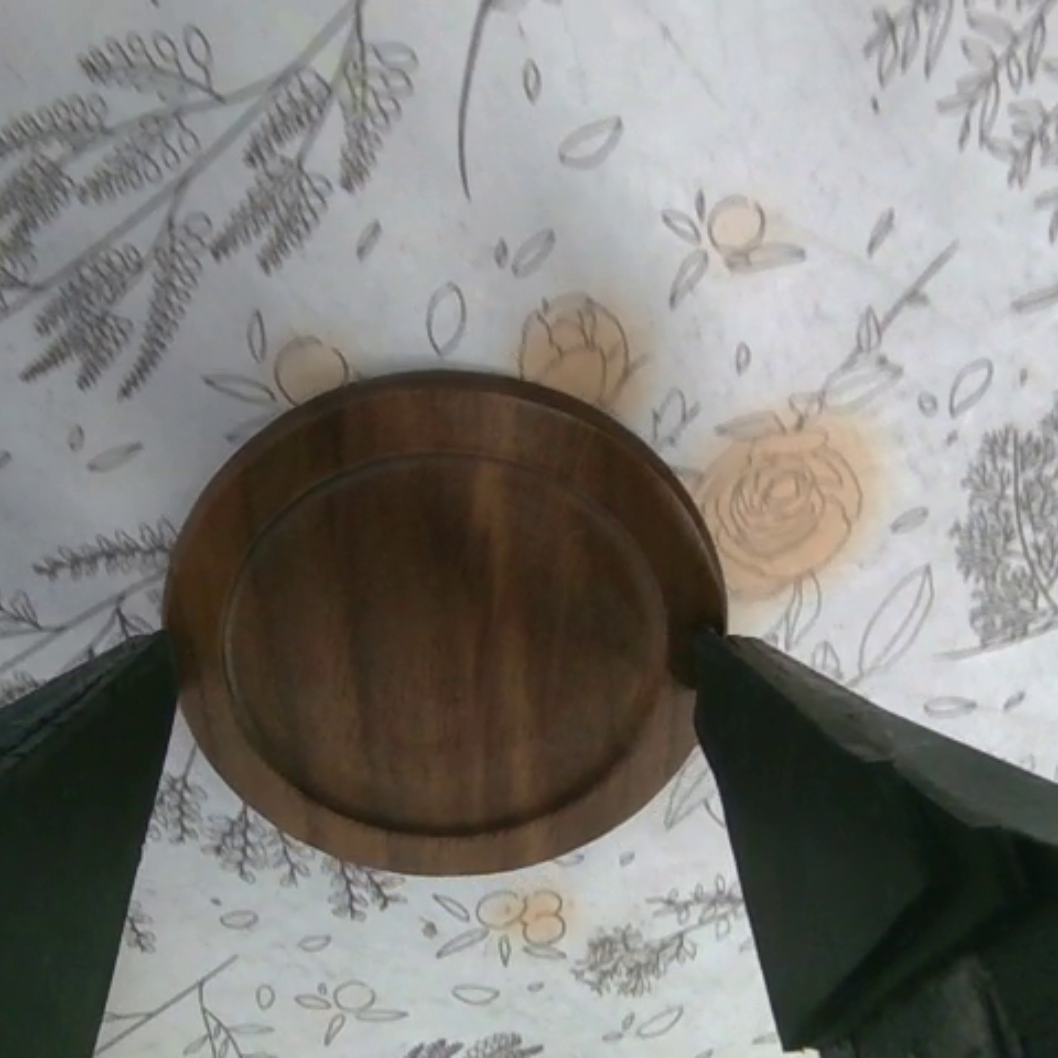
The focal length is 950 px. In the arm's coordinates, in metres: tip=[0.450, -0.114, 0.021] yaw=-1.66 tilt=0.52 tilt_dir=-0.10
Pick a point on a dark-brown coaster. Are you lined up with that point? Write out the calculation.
Dark-brown coaster: at (441, 620)
Spot straight below the gripper: (451, 658)
Error right in the image: about -0.002 m
Error up in the image: about 0.007 m
Image right, in the arm's axes = (cos(yaw), sin(yaw)) = (cos(-1.66), sin(-1.66)) = (-0.089, -0.996)
Image up, in the arm's axes = (-sin(yaw), cos(yaw)) = (0.996, -0.089)
Move = error right * image right + error up * image up = -0.002 * (-0.089, -0.996) + 0.007 * (0.996, -0.089) = (0.007, 0.001) m
New position = tip + move = (0.450, -0.114) + (0.007, 0.001) = (0.457, -0.113) m
Length of the move = sqrt(0.007^2 + 0.001^2) = 0.007 m
Lined up (within 0.02 m)? 0.007 < 0.02, so yes
